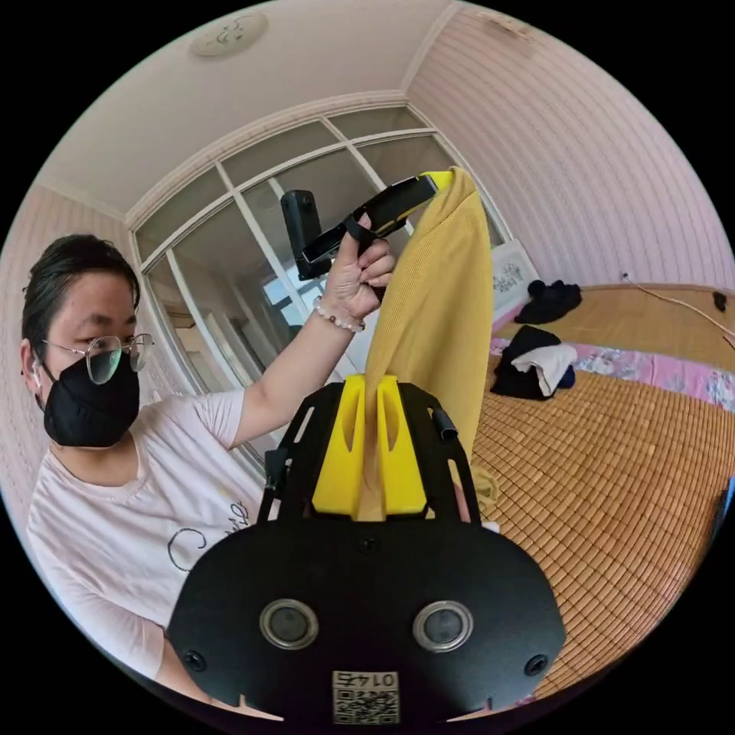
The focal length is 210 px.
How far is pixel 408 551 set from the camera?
0.042 m

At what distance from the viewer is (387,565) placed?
39 millimetres

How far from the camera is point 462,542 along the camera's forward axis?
0.139 ft
